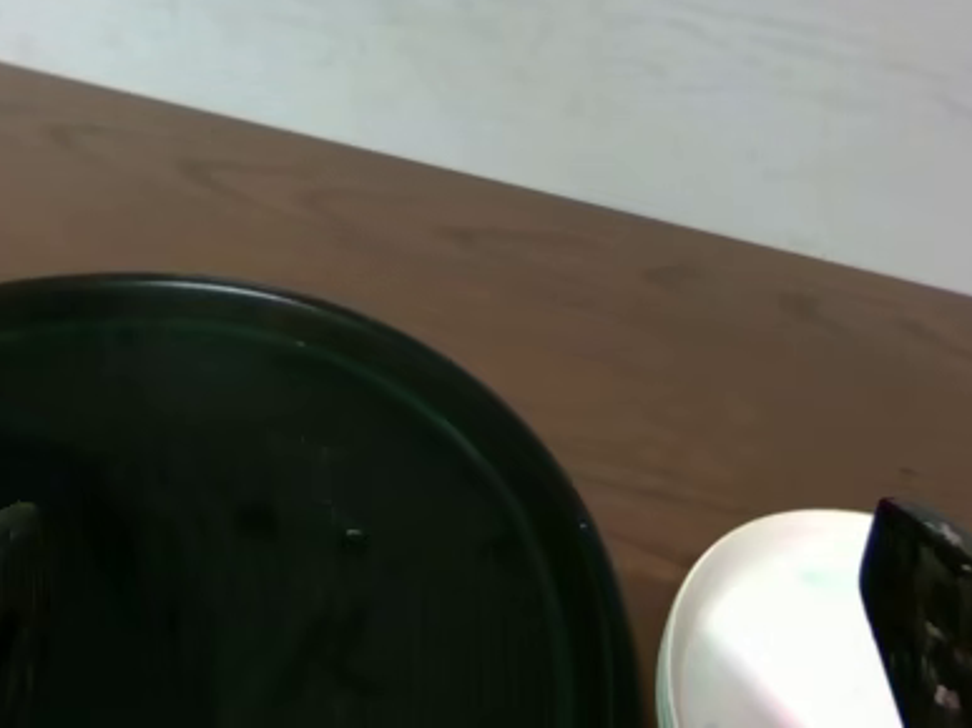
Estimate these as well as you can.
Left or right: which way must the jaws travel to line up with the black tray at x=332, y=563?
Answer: left
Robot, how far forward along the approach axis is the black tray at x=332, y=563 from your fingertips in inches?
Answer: 6.4 in
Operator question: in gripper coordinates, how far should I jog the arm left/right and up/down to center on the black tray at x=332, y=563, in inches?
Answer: 1.7 in to the left, then 6.1 in down
